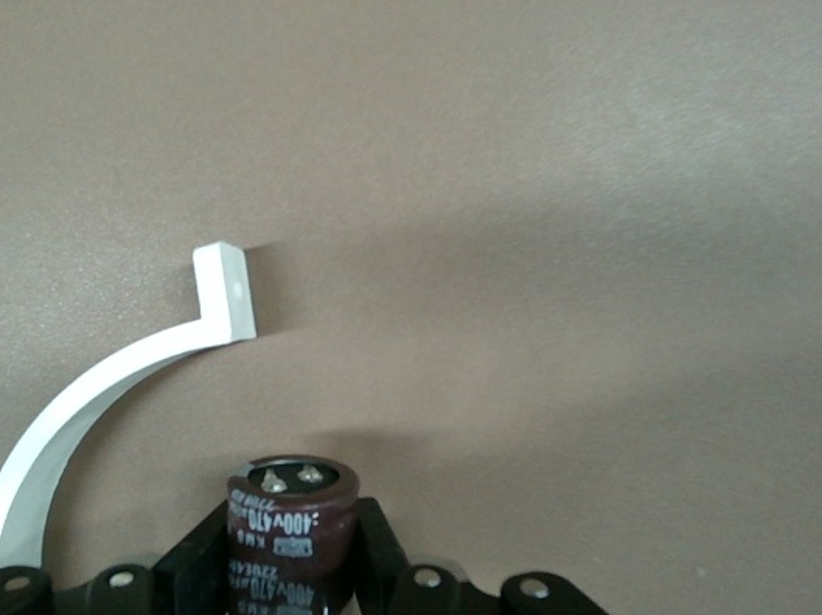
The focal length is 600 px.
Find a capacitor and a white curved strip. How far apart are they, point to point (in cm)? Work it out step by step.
Capacitor: pixel (291, 502), depth ≈ 12.2 cm
White curved strip: pixel (14, 516), depth ≈ 15.9 cm
Difference in the image plane ≈ 7.8 cm
Depth difference = 15.9 - 12.2 = 3.7 cm
Distance = sqrt(difference in the image plane^2 + depth difference^2) = sqrt(7.8^2 + 3.7^2) = 8.6 cm
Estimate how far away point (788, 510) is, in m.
0.168
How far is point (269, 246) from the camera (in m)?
0.171
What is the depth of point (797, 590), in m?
0.169
